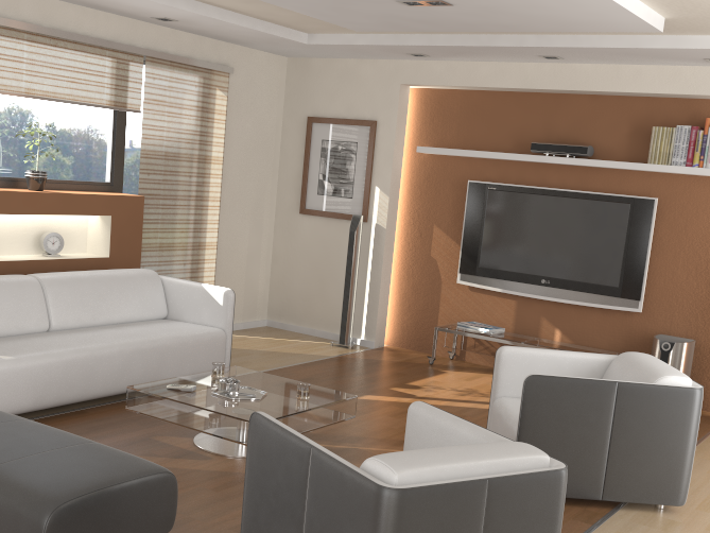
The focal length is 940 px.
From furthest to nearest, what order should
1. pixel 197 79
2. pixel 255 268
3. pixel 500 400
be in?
pixel 255 268
pixel 197 79
pixel 500 400

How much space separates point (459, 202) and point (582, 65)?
1.56 metres

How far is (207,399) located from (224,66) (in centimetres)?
394

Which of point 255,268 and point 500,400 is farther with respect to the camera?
point 255,268

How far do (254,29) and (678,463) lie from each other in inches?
173

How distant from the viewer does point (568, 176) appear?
25.0 feet

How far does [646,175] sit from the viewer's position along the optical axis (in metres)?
7.29

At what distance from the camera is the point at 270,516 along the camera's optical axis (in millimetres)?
3266

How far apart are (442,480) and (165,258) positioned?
528 cm

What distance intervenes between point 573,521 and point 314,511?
1898mm

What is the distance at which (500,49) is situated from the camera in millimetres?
6935

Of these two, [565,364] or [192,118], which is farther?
[192,118]

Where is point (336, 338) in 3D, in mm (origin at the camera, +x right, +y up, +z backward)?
(-165, -656, -8575)

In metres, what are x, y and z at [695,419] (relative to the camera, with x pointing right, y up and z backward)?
(1.68, -0.76, -4.60)

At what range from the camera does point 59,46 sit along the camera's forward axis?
6.62m

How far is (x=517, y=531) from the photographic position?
2.96 m

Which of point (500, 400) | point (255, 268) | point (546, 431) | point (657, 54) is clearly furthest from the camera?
point (255, 268)

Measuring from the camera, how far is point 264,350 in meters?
7.82

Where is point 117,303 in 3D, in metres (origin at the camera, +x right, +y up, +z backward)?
(-1.62, -0.25, -6.42)

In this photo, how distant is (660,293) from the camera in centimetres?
725

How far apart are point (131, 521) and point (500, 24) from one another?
3813 mm

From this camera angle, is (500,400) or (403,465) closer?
(403,465)

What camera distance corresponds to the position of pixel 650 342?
731 cm
